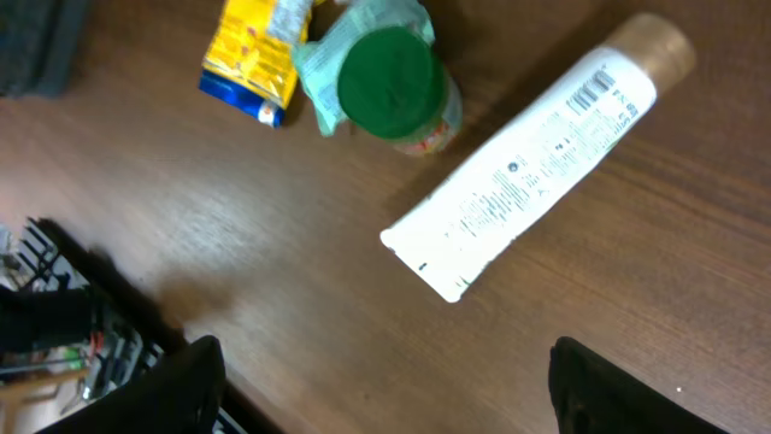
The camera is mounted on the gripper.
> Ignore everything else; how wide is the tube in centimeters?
5.6 centimetres
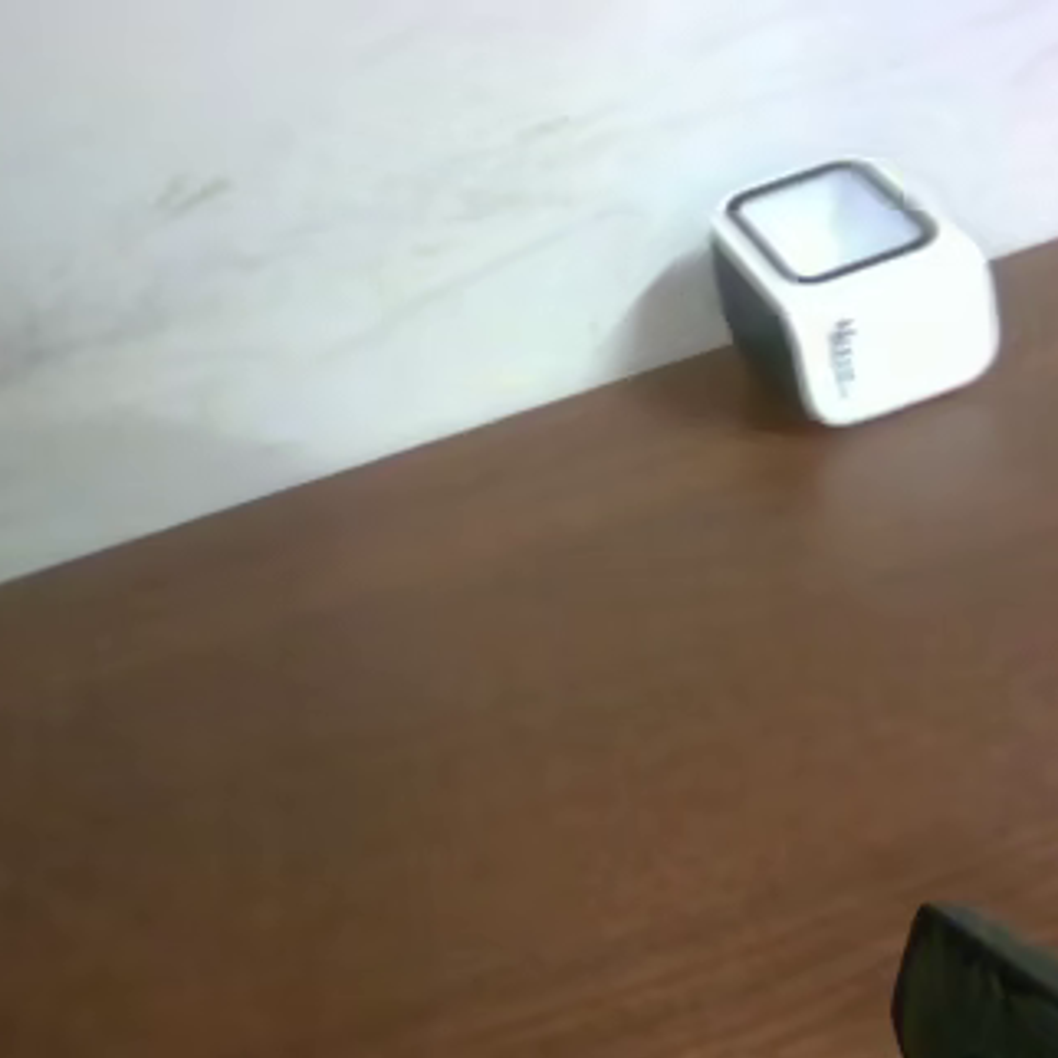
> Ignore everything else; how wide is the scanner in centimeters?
11.6 centimetres
